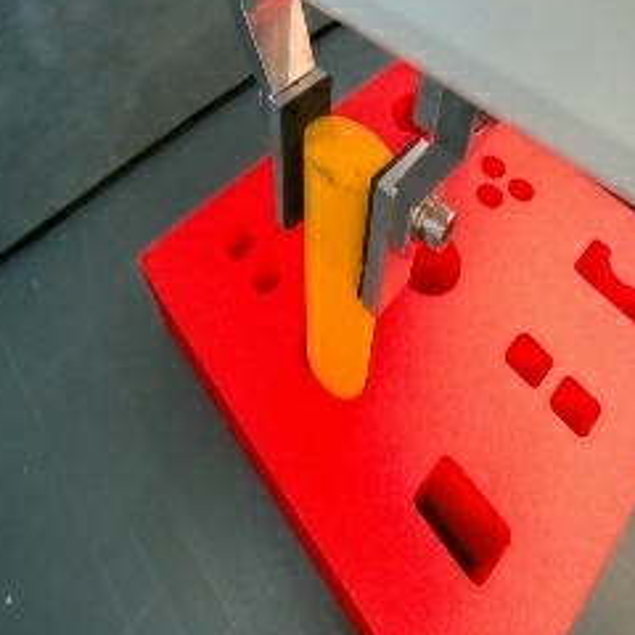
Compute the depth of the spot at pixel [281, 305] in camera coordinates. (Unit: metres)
0.212
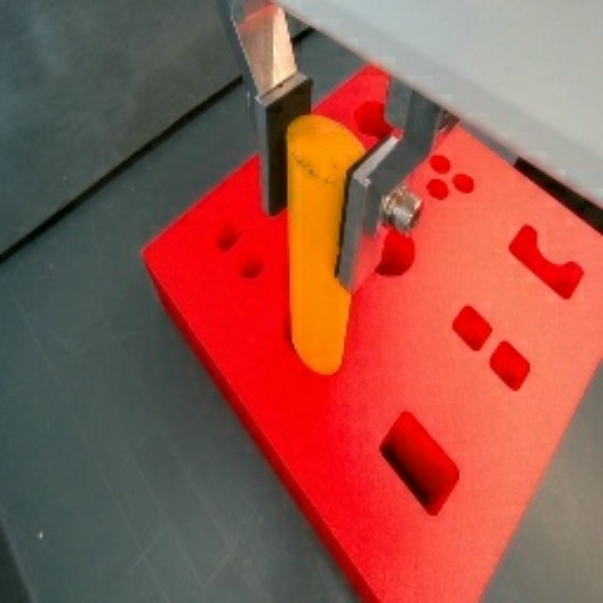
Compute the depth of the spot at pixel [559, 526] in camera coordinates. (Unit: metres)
0.216
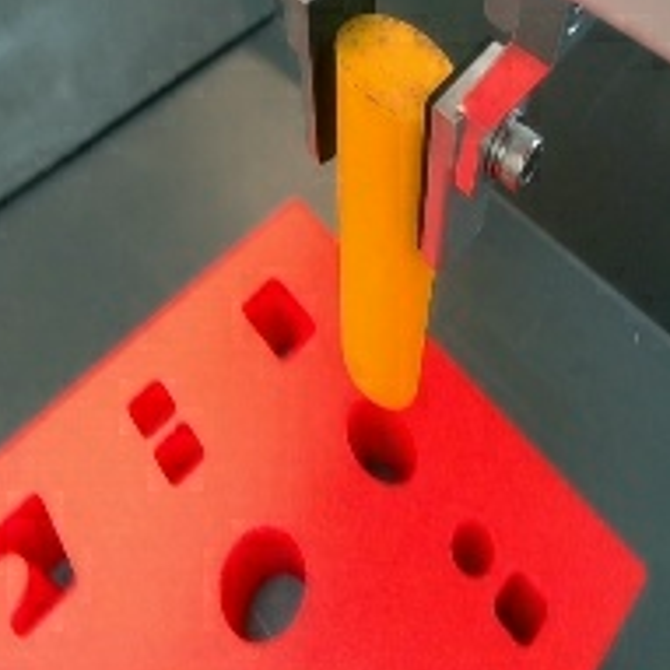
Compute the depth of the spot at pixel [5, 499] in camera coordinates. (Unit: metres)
0.253
